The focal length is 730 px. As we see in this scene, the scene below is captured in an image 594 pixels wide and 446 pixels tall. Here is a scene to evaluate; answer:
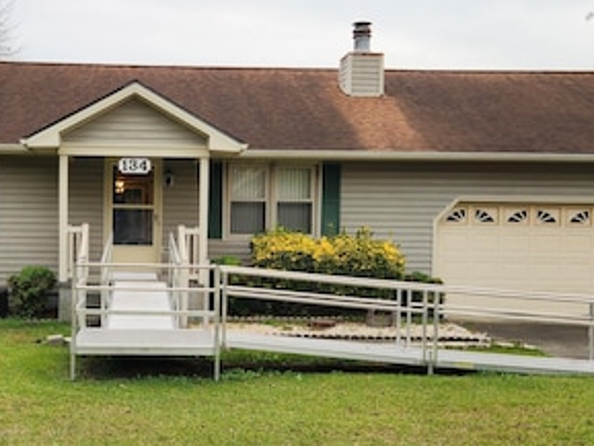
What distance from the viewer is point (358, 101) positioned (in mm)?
15544

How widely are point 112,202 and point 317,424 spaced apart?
779 cm

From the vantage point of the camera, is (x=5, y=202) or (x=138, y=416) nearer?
(x=138, y=416)

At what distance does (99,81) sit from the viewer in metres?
15.3

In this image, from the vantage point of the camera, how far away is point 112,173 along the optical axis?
1285cm

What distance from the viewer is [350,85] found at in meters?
15.8

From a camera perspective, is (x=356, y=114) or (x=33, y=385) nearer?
(x=33, y=385)

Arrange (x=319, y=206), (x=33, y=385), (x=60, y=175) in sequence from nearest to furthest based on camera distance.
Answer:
1. (x=33, y=385)
2. (x=60, y=175)
3. (x=319, y=206)

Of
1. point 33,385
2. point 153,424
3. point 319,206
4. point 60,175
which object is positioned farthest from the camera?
point 319,206

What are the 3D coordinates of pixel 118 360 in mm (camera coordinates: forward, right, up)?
(8703, -2193, -1685)

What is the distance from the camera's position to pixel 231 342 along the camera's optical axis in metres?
8.47

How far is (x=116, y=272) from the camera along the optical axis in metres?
12.2

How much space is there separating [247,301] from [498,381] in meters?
4.62

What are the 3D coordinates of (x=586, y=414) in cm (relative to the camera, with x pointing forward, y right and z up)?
(702, 257, -173)

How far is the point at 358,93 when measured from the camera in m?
15.8

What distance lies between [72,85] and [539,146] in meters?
9.11

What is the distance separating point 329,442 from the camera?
5.81 metres

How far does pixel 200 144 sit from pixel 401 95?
19.5 feet

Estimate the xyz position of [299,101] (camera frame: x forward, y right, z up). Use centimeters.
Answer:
(1528, -2, 246)

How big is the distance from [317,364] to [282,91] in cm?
814

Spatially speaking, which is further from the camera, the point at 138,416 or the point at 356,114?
the point at 356,114

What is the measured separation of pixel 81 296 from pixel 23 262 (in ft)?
16.9

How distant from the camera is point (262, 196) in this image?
1363cm
